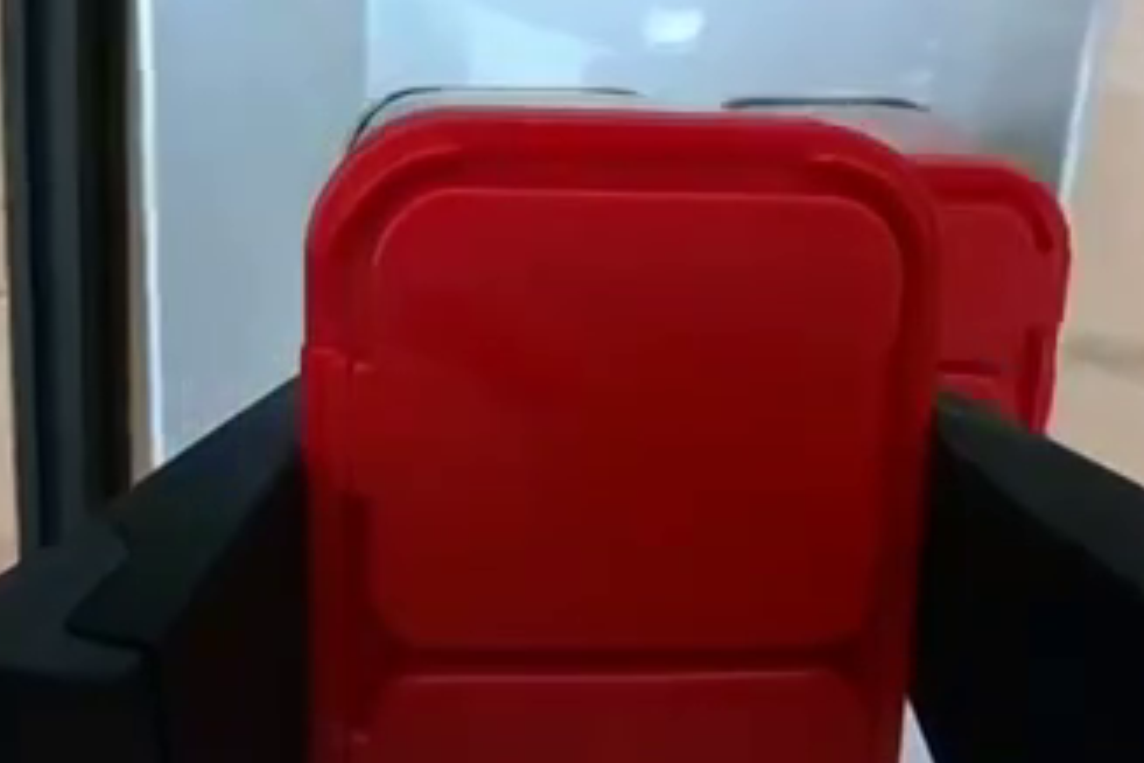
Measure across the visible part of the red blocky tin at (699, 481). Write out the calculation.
Actual size ≈ 4.6 cm
Edges: (309, 481), (925, 481)
Size in the image = 925 - 309 = 616 px
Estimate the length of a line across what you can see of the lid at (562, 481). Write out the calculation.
Actual size ≈ 4.7 cm
Edges: (306, 481), (925, 481)
Size in the image = 925 - 306 = 619 px
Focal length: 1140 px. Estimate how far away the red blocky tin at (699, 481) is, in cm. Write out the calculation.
Distance = focal length · actual size / size in the image = 1140 · 4.6 / 616 = 8.5 cm
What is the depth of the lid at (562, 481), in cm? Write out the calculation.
Distance = focal length · actual size / size in the image = 1140 · 4.7 / 619 = 8.7 cm
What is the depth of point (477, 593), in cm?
8.5
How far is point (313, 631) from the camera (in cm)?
8.6
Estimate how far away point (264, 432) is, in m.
0.09
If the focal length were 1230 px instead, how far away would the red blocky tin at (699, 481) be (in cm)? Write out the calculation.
Distance = focal length · actual size / size in the image = 1230 · 4.6 / 616 = 9.2 cm
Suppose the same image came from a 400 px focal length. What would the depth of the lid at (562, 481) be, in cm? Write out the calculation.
Distance = focal length · actual size / size in the image = 400 · 4.7 / 619 = 3.0 cm
